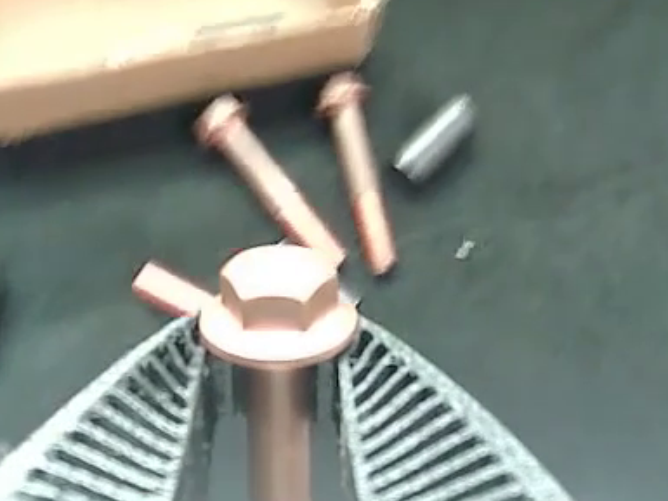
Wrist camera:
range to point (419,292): 284 mm
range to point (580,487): 270 mm
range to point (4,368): 257 mm
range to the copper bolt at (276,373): 117 mm
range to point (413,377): 108 mm
